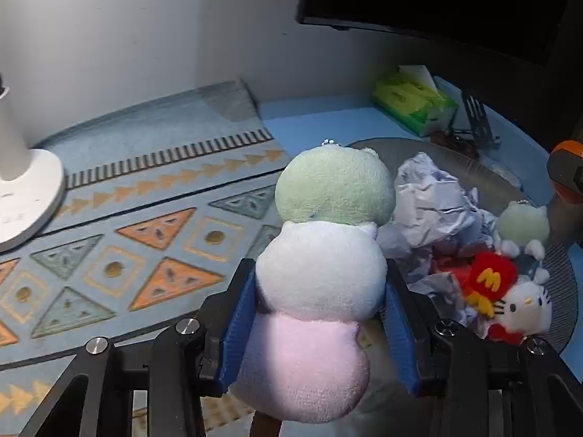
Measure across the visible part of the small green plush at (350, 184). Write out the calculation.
Physical size ≈ 4.7 cm
Edges: (278, 181), (393, 186)
Size in the image = sqrt((393 - 278)^2 + (186 - 181)^2) = 115 px
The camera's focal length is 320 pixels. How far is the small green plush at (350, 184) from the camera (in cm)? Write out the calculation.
Depth = focal length * physical size / size in the image = 320 * 4.7 / 115 = 13.1 cm
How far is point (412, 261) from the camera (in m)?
0.223
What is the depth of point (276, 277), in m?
0.104
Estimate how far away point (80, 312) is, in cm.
18.8
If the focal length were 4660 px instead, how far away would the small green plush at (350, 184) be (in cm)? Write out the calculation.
Depth = focal length * physical size / size in the image = 4660 * 4.7 / 115 = 190.5 cm
